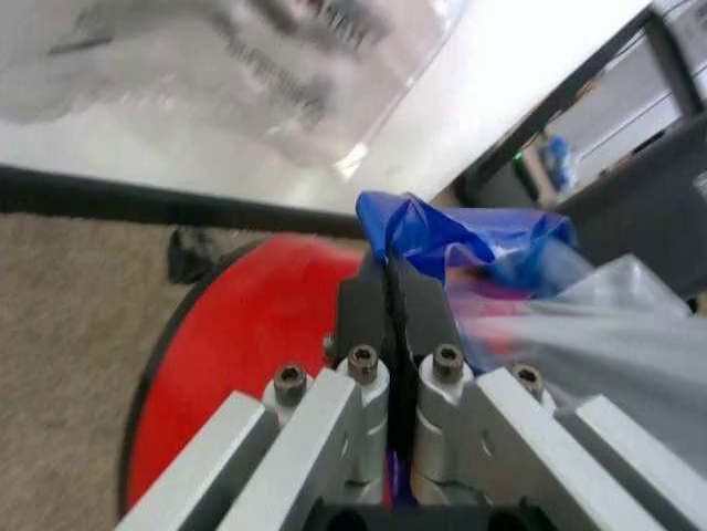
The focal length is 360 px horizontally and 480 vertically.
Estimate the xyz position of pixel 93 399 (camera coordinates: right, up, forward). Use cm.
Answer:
(-25.4, -9.6, 34.7)

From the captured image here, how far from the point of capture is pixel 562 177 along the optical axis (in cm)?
227.0

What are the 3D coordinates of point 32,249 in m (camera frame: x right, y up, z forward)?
(-0.317, 0.015, 0.351)

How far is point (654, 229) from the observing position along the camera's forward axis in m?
0.588

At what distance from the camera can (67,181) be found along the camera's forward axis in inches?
13.70

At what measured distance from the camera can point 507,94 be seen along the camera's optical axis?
0.525 m

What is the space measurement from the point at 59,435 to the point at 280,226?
0.327 meters

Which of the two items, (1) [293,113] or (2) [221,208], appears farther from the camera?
(2) [221,208]

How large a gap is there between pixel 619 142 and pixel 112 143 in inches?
118.82

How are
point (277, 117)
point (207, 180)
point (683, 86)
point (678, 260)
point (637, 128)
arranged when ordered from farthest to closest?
point (637, 128)
point (683, 86)
point (678, 260)
point (207, 180)
point (277, 117)

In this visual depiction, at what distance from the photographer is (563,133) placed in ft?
8.522

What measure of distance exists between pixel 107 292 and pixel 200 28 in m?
0.248

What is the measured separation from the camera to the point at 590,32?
1.590 ft

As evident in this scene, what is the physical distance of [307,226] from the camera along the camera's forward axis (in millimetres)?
602

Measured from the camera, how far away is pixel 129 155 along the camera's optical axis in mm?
356

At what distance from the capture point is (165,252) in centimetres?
44.0

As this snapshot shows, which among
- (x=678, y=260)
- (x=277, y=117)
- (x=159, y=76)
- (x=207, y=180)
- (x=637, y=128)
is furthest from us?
(x=637, y=128)

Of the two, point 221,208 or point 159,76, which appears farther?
point 221,208

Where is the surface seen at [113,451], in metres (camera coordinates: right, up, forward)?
(-0.233, -0.133, 0.345)

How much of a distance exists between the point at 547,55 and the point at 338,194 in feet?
1.073

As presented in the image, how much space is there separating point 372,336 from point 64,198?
0.403 meters

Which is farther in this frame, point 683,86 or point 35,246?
point 683,86

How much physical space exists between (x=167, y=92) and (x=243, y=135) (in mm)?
115
